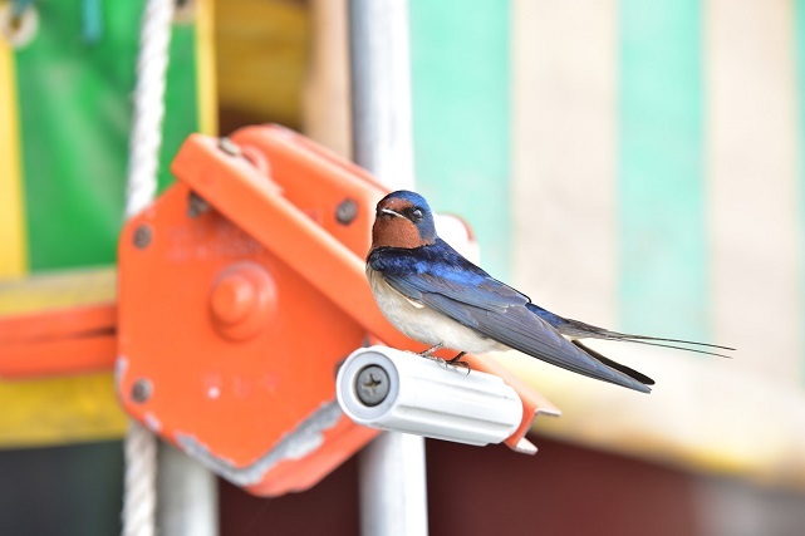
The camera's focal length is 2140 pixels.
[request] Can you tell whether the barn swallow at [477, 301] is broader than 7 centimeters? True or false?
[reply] false
